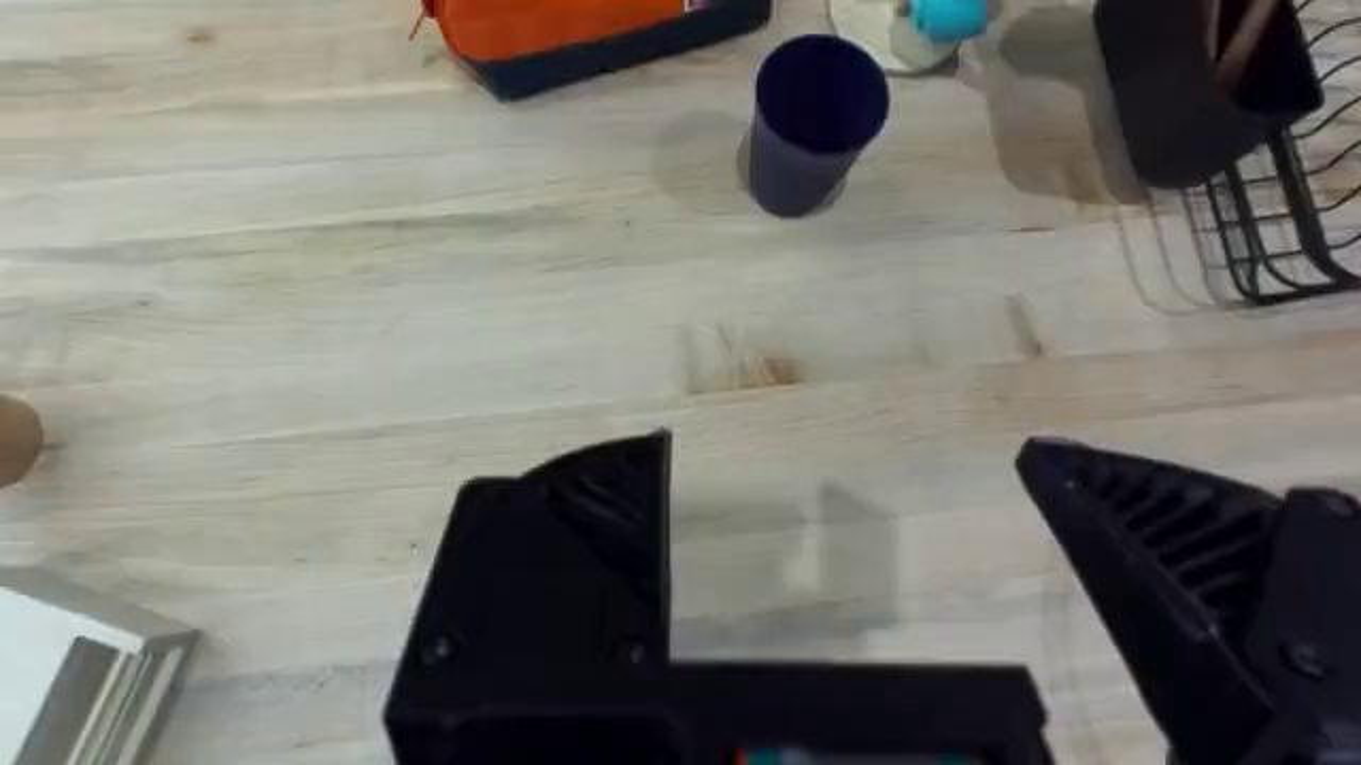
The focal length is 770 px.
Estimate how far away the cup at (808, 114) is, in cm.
46.7
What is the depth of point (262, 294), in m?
0.50
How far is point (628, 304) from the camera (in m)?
0.51
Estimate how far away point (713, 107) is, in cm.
54.1
